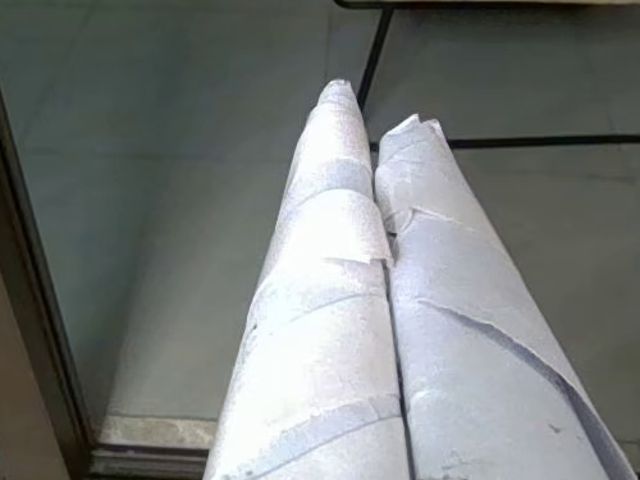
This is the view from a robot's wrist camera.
Question: Quick one: depth of the point at <85, 41> in metres?
Answer: Depth: 1.9 m.

Question: Estimate how far from the lens the point at <566, 200> is. (Unit: metres)
Answer: About 1.5 m.

Question: Quick check: how far is the point at <548, 192> from the point at <81, 173> in metres?
Answer: Straight line: 0.9 m.

